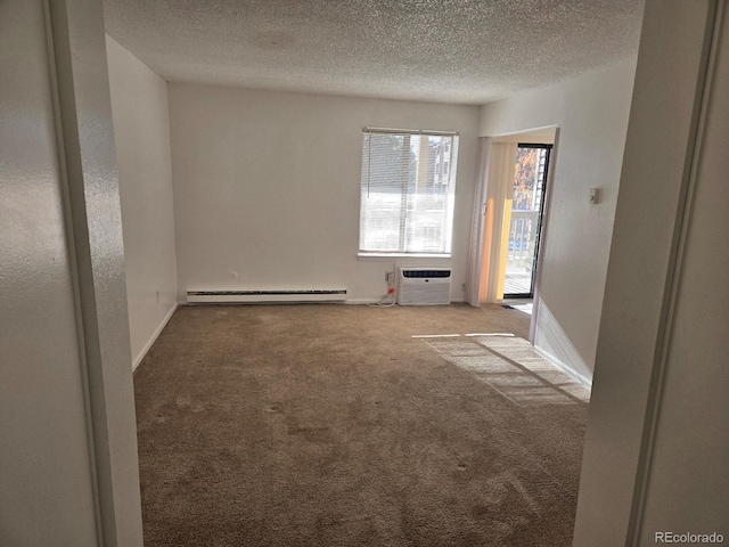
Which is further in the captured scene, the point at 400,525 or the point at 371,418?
the point at 371,418

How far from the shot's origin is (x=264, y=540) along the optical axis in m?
1.96

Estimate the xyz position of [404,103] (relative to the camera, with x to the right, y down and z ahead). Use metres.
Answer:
(0.48, -2.01, 5.48)

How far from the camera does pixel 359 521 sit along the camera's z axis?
2090 mm

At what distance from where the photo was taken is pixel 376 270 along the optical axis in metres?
5.78

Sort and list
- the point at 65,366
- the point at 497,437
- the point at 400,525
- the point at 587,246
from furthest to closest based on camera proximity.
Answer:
the point at 587,246, the point at 497,437, the point at 400,525, the point at 65,366

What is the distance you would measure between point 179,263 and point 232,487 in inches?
140

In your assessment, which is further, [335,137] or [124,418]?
[335,137]

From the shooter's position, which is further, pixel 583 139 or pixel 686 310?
pixel 583 139

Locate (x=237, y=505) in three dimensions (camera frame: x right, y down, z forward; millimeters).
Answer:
(-593, 1082, 2162)

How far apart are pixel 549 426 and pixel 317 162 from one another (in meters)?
3.76

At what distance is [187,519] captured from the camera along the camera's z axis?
2.07 metres

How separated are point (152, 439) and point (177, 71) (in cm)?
331

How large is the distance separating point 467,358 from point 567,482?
1.75m

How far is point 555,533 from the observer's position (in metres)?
2.04

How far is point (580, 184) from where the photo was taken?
12.5 feet

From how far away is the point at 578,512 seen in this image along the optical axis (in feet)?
3.96

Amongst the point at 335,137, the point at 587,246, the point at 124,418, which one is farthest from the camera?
the point at 335,137

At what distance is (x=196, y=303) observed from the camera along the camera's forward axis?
541 centimetres

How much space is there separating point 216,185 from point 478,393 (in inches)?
143

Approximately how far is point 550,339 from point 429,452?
211cm

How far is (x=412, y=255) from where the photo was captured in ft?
19.1

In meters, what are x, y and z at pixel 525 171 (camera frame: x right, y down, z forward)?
(2.20, -1.39, 6.34)
